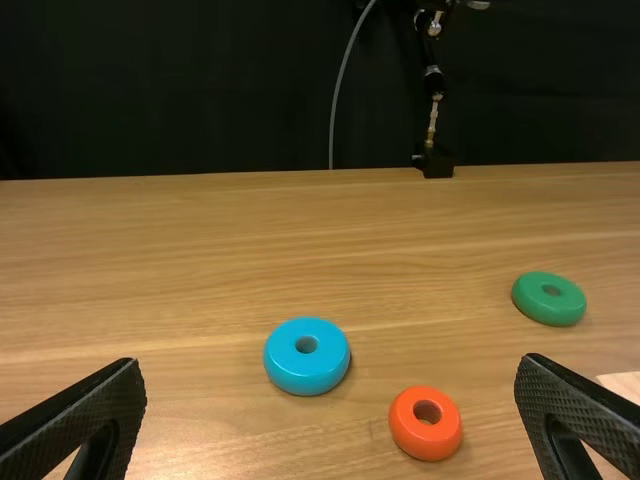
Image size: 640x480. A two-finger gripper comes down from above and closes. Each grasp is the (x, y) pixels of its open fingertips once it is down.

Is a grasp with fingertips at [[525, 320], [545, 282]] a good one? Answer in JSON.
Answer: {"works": true}

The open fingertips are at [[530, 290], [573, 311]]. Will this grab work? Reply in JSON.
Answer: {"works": false, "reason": "too_narrow"}

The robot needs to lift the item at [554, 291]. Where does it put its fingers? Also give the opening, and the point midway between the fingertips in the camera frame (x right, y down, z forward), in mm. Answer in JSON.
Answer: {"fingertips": [[500, 286], [595, 323]], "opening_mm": 79, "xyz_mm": [196, 58, 343]}

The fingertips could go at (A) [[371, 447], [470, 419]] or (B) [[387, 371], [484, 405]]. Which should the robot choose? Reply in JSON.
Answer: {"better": "A", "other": "misses"}

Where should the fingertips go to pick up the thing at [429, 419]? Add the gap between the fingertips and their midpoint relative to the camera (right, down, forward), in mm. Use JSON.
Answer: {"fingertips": [[371, 410], [478, 453]], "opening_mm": 66, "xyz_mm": [61, 118, 237]}

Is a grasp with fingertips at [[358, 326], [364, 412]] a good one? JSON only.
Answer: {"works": false, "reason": "slips"}

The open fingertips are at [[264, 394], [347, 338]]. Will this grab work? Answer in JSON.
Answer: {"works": true}

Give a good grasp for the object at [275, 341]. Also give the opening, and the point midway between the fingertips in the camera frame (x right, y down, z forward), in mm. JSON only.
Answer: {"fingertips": [[250, 361], [363, 361]], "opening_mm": 81, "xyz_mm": [-12, 89, 281]}

